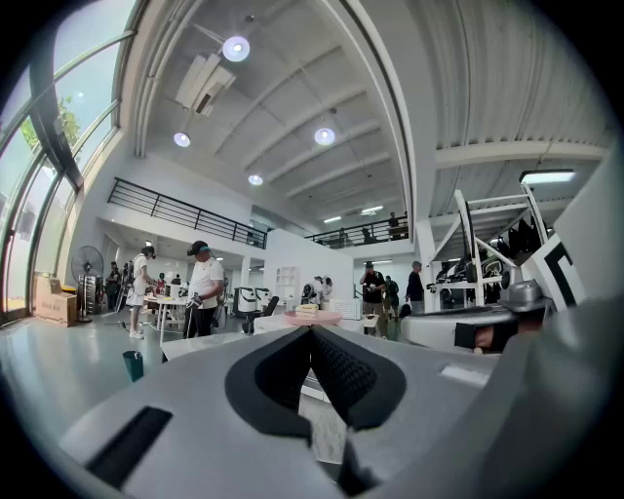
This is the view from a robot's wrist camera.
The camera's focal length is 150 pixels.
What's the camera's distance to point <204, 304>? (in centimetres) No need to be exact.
143
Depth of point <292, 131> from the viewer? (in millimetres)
3858
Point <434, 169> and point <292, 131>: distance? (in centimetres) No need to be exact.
431
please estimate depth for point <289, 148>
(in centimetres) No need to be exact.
451
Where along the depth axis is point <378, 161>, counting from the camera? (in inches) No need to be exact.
176
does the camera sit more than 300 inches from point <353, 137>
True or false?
False
